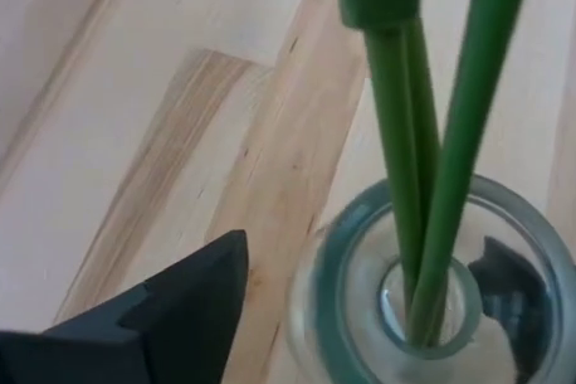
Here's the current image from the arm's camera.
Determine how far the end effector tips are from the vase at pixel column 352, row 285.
3.5 centimetres.

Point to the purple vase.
Not visible.

